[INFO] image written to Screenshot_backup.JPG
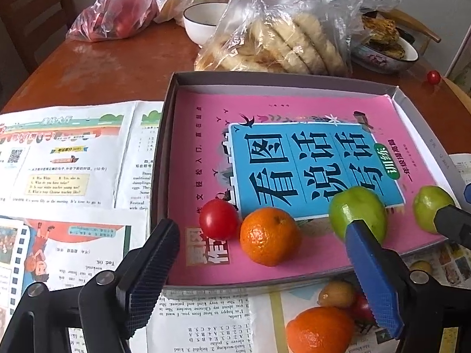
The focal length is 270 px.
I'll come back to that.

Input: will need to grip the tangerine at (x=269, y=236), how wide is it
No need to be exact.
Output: 0.04m
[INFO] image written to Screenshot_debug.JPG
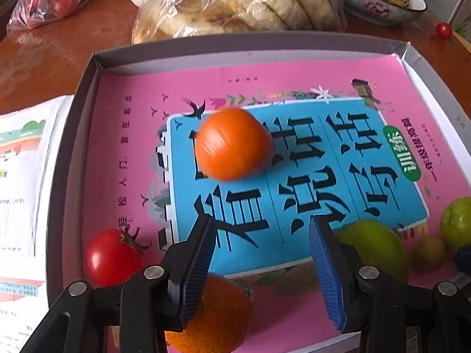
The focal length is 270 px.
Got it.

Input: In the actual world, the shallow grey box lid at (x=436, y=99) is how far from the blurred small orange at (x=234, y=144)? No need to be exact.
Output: 0.20m
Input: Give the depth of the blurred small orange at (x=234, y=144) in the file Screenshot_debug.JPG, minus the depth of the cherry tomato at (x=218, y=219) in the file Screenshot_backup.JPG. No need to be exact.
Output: -0.04m
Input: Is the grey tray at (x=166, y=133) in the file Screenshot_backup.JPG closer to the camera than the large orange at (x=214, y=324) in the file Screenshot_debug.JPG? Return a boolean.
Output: false
